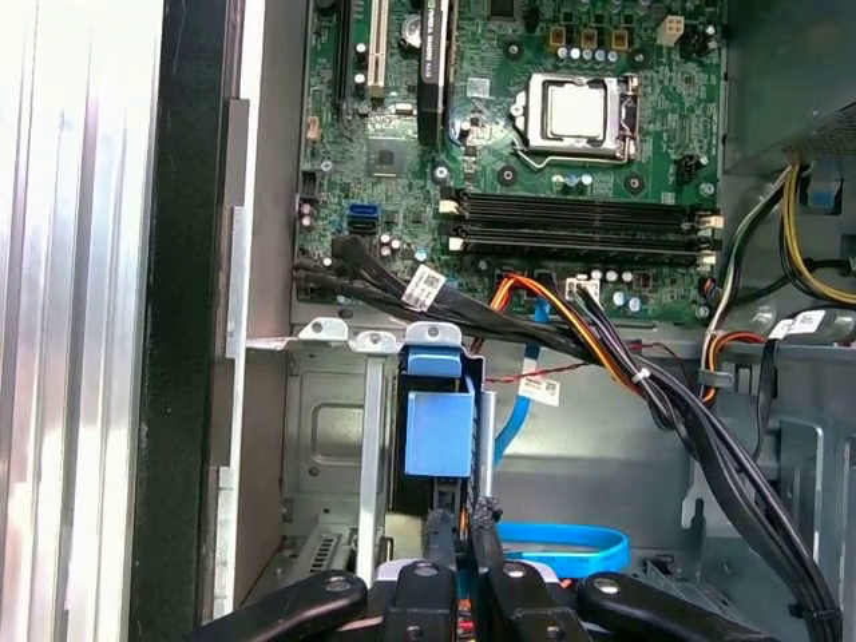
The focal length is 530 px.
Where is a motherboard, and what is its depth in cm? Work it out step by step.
Pixel: (488, 139)
Opposite edges: (303, 159), (717, 162)
Apparent size = √((717 − 303)² + (162 − 159)²) = 414 px
True size ≈ 24.4 cm
Depth = focal length × true size / apparent size = 530 × 24.4 / 414 = 31.2 cm
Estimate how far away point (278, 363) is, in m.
0.298
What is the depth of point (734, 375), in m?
0.282
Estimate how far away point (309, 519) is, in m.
0.315
